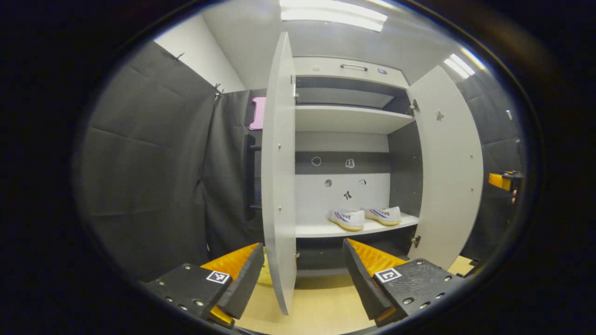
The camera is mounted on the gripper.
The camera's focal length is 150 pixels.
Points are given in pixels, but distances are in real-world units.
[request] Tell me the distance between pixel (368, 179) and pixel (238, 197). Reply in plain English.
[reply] The distance is about 84.9 cm.
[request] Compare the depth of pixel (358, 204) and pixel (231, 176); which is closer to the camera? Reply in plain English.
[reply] I'd say pixel (358, 204).
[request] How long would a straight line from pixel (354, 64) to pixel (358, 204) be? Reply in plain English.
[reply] approx 77.6 cm
